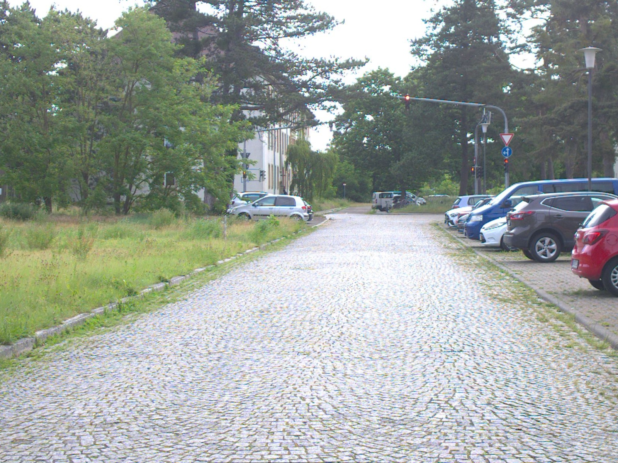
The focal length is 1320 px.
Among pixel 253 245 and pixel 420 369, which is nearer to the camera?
pixel 420 369

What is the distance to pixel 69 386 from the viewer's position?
10.6m

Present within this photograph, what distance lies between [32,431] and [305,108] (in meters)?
71.7

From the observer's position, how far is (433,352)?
41.1 ft

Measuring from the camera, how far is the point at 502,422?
8.89m

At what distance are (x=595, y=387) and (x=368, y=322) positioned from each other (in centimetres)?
471

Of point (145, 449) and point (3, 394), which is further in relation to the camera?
point (3, 394)

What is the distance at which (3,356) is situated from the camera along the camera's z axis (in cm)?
1258

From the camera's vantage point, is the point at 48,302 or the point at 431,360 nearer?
the point at 431,360

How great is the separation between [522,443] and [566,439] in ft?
1.17

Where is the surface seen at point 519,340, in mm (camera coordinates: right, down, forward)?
(2146, 1104, 13511)

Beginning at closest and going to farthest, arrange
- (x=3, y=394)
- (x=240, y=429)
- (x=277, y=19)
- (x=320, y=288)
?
1. (x=240, y=429)
2. (x=3, y=394)
3. (x=320, y=288)
4. (x=277, y=19)

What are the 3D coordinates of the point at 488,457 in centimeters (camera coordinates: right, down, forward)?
(105, 131, 773)

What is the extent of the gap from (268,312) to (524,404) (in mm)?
7622

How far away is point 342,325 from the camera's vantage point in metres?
15.0

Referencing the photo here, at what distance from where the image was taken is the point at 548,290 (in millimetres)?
21130

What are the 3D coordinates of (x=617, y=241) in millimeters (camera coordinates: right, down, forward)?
(4575, 151, 19685)

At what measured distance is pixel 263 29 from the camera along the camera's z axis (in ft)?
254

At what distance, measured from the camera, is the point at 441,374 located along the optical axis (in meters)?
11.1

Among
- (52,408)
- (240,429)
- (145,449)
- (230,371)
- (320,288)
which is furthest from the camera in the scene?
(320,288)

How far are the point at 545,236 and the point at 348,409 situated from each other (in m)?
21.5

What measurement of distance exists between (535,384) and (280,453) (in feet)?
11.3

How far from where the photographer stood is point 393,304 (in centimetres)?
1735
